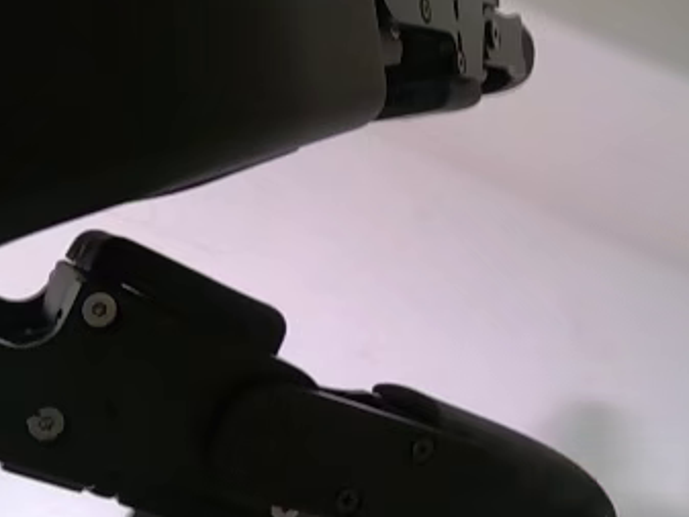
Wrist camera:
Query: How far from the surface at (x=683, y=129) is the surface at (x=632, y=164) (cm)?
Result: The real-world distance between the surface at (x=632, y=164) and the surface at (x=683, y=129) is approximately 3.0 cm.
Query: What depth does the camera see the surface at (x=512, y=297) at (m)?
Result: In camera coordinates, the surface at (x=512, y=297) has a depth of 0.384 m.
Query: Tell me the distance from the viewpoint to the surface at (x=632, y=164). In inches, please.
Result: The surface at (x=632, y=164) has a depth from the camera of 17.3 in.
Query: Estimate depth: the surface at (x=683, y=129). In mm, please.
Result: Seen from the camera, the surface at (x=683, y=129) lies at a depth of 423 mm.
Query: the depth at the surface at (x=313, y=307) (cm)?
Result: From the viewpoint of this photo, the surface at (x=313, y=307) is 33.9 cm away.
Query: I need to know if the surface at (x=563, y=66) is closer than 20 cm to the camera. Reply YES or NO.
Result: NO
